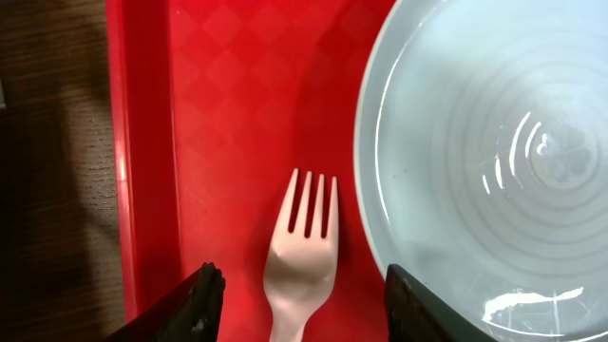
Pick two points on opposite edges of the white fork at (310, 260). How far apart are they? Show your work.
Actual size: about 2.6 cm
Edge pixels: (268, 252), (336, 265)
Size in the image = sqrt((336 - 268)^2 + (265 - 252)^2) = 69 px
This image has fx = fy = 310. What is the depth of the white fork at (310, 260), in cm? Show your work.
Depth = focal length * actual size / size in the image = 310 * 2.6 / 69 = 11.7 cm
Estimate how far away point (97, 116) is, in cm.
11.8
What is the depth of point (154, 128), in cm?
11.2
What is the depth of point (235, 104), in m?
0.120
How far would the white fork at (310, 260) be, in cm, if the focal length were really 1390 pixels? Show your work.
Depth = focal length * actual size / size in the image = 1390 * 2.6 / 69 = 52.4 cm
